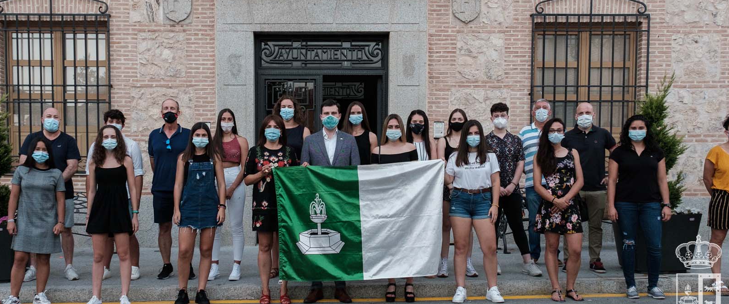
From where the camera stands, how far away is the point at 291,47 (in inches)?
419

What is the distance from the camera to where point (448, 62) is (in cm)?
1062

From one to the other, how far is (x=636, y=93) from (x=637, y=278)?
4.71 m

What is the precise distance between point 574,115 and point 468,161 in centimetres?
518

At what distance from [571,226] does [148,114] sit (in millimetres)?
6972

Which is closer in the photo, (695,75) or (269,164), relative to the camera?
(269,164)

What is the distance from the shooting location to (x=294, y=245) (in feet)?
21.0

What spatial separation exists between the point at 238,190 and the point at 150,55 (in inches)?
164

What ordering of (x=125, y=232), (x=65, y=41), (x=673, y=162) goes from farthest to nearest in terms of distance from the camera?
(x=65, y=41) → (x=673, y=162) → (x=125, y=232)

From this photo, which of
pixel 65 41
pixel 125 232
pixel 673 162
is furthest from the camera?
pixel 65 41

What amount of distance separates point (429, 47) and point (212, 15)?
3588 millimetres

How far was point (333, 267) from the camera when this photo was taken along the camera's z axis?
254 inches

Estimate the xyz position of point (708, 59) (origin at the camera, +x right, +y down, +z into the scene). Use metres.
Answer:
(5.65, -1.53, 10.81)

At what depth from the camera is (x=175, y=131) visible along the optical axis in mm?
7346

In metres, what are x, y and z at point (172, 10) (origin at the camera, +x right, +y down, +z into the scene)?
(-3.11, -2.30, 10.25)

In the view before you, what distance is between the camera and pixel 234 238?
282 inches

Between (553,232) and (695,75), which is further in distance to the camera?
(695,75)

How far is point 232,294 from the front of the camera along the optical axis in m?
6.66

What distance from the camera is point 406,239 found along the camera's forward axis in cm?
663

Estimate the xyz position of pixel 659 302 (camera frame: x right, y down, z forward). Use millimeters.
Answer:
(2956, 1513, 6509)

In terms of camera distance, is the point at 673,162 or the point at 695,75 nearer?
the point at 673,162

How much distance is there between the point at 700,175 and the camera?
10919 millimetres

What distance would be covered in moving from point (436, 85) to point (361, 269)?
4.86 m
